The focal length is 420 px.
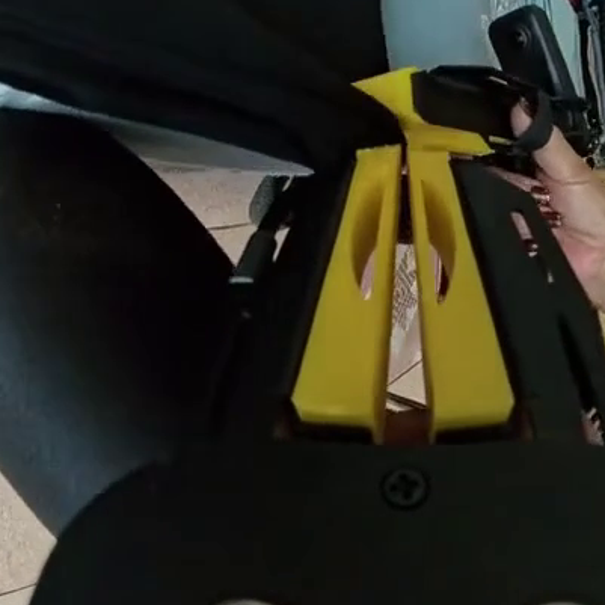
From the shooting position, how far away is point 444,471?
0.184ft

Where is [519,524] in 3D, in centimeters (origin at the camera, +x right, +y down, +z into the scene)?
(2.6, 3.2, 5.0)

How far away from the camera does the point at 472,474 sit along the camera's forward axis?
0.06 meters

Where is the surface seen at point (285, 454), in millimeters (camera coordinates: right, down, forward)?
(-3, 22, 62)

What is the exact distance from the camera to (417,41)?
1.091 ft

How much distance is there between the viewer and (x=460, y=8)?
38.6 centimetres

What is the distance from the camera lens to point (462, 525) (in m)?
0.05

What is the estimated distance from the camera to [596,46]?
819 millimetres

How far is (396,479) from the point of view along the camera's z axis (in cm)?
5.8

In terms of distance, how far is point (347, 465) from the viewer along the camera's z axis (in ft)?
0.20

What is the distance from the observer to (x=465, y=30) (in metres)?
0.40

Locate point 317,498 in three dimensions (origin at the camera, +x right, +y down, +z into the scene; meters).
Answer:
(0.001, 0.027, 0.058)
